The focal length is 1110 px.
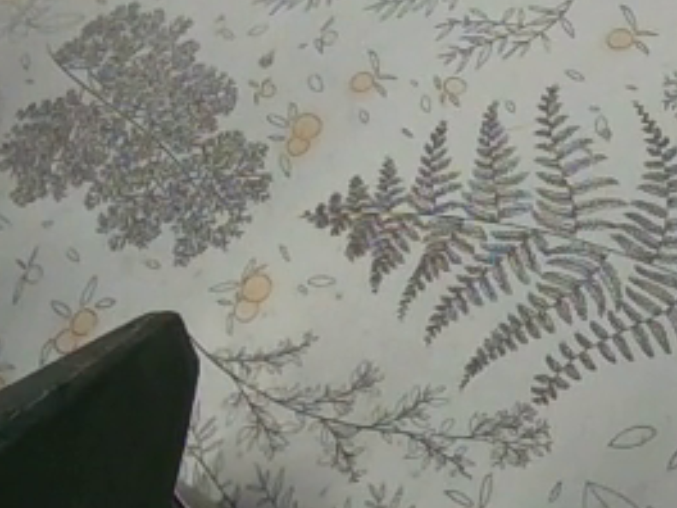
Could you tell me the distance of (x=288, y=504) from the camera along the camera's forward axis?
316 millimetres

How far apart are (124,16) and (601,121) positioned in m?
0.201

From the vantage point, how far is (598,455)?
0.938 feet

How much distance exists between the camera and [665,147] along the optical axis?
1.050 feet

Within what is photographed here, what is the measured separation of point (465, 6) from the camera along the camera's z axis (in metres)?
0.377

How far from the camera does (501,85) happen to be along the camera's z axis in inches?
13.98

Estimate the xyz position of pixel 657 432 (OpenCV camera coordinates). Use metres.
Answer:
(0.083, 0.046, 0.282)

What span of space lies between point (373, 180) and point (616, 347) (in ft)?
0.329

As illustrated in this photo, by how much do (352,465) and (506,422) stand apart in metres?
0.045

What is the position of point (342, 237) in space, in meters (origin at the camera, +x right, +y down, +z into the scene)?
(0.002, -0.006, 0.351)

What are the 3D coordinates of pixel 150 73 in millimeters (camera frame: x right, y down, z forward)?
(-67, -67, 420)

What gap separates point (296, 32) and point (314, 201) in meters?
0.074

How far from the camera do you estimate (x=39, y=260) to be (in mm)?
397

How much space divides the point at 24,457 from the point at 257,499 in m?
0.221

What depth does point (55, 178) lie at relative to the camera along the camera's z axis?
16.22 inches

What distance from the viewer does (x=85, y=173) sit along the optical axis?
1.339ft

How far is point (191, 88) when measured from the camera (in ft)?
1.338
